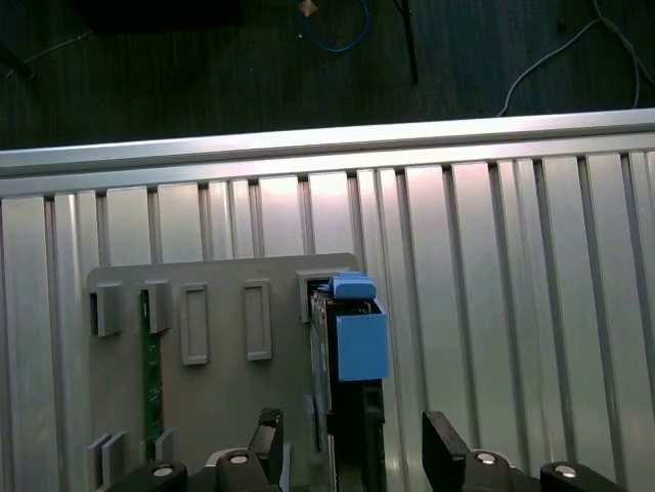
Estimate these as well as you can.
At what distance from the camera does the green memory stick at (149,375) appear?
0.283 meters.

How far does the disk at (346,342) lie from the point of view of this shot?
0.162 meters.

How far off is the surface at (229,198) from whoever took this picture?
0.323 meters.

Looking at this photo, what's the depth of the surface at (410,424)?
0.321 meters.

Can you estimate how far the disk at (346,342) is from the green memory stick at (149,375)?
0.187 meters.

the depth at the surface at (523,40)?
1.252 meters.

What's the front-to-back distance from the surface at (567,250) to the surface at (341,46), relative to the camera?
0.857 meters.

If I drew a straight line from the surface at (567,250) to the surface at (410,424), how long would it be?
0.194 meters.

